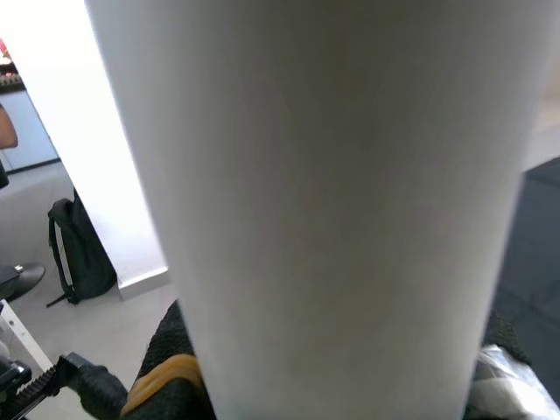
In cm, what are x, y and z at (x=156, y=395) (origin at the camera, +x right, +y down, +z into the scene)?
(-2.3, 3.4, 6.4)

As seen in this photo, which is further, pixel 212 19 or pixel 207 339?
pixel 207 339

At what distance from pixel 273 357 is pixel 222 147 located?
0.036m

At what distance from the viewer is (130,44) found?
0.046m

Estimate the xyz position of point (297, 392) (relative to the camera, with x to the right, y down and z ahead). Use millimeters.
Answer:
(3, 32, 62)

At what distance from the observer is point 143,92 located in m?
0.049

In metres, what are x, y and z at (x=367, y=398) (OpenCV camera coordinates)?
(0.015, 0.033, 0.062)

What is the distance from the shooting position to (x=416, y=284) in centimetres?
5.3

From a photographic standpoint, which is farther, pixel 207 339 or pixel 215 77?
pixel 207 339

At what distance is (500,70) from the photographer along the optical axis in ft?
0.143

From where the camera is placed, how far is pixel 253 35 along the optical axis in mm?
41

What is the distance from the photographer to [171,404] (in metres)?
0.063

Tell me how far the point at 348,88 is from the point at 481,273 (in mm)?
38

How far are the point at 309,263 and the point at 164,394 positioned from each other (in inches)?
1.49

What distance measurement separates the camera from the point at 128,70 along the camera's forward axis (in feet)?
0.161

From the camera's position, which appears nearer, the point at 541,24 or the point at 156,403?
the point at 541,24

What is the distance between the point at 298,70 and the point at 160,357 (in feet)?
0.194

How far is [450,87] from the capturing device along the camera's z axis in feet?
0.141

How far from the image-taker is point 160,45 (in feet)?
0.146
